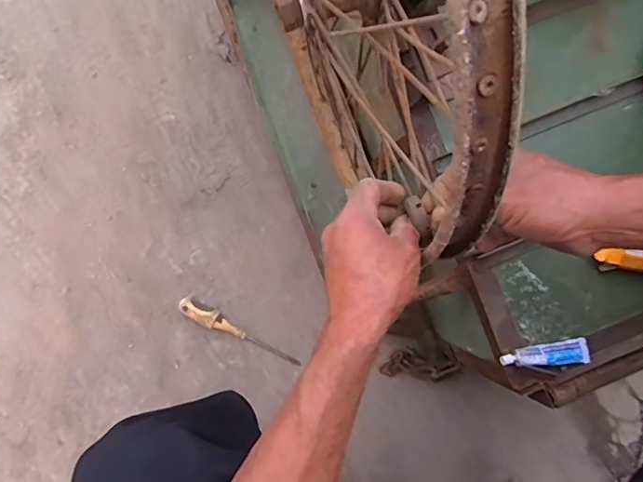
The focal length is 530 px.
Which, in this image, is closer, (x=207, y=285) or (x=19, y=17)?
(x=207, y=285)

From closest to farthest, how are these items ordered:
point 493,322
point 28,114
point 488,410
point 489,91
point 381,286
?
1. point 489,91
2. point 381,286
3. point 493,322
4. point 488,410
5. point 28,114

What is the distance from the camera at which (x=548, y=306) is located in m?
0.630

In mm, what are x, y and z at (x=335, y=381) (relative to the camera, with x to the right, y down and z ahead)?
(10, 98, 370)

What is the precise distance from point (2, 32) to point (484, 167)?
1010 mm

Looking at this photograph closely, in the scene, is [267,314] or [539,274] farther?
[267,314]

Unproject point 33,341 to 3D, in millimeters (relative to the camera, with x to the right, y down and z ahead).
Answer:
(-463, 160, 846)

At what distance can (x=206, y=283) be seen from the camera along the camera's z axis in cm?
89.3

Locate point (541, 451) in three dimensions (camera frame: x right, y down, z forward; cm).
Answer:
(35.5, 34.1, 86.9)

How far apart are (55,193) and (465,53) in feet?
2.730

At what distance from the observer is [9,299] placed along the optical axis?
2.811ft

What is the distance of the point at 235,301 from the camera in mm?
883

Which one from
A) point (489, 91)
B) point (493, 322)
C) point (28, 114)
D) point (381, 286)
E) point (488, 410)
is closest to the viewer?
point (489, 91)

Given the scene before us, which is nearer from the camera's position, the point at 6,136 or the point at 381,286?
the point at 381,286

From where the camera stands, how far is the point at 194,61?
100.7 cm

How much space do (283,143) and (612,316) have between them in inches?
19.83

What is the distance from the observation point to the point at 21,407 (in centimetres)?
82.0

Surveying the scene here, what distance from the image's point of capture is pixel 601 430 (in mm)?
905

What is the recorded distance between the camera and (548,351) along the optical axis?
2.017 feet

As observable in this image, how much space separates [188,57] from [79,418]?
2.185ft

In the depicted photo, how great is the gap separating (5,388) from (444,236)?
2.516 feet

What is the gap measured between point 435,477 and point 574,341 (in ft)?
1.163

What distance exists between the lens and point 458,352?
77.8cm
